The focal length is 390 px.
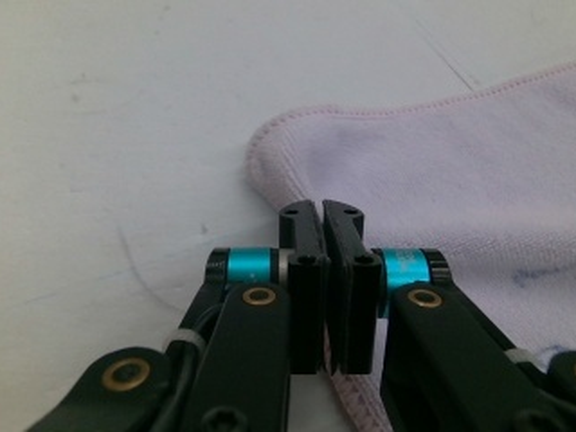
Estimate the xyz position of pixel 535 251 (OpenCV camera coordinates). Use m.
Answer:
(0.068, 0.010, 0.108)

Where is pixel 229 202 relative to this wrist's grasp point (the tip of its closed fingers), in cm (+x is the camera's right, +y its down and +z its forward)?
(-2.5, -1.2, 0.9)

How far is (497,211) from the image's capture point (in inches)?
4.62

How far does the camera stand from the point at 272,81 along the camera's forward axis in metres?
0.153

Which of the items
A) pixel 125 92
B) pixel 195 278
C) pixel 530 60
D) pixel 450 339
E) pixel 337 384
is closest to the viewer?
pixel 450 339

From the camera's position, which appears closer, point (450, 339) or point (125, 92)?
point (450, 339)

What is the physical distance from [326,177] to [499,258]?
53mm

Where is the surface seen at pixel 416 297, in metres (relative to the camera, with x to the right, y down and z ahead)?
(0.024, 0.015, 0.073)

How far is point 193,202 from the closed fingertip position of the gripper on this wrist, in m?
0.039

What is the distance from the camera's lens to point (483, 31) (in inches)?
7.37

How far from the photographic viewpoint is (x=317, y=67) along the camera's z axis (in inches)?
6.30

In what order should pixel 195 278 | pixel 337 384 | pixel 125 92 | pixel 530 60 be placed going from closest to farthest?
1. pixel 337 384
2. pixel 195 278
3. pixel 125 92
4. pixel 530 60

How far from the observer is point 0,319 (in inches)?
3.82

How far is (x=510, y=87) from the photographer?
0.167m

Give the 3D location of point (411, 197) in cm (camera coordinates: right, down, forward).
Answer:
(3.7, -0.6, 11.8)

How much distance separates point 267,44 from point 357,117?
57 millimetres

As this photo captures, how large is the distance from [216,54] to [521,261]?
0.131 m

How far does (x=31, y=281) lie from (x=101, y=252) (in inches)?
0.74

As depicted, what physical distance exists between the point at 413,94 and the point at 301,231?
10.0cm

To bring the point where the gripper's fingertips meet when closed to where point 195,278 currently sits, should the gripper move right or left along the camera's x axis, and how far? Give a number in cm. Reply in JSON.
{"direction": "left", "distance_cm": 3.3}

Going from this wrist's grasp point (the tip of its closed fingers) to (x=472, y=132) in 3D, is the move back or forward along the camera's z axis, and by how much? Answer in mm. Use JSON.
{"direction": "forward", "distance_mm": 35}

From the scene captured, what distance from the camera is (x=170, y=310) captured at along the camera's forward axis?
10.4 centimetres

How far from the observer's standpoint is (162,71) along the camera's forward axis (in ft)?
0.489

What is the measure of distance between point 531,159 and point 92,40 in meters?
0.176

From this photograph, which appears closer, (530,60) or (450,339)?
(450,339)

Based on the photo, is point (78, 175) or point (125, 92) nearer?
point (78, 175)

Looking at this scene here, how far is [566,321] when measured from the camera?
101 millimetres
